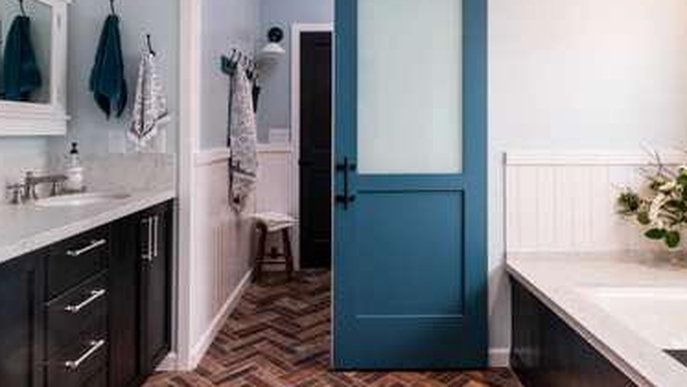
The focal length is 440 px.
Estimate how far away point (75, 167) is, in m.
2.102
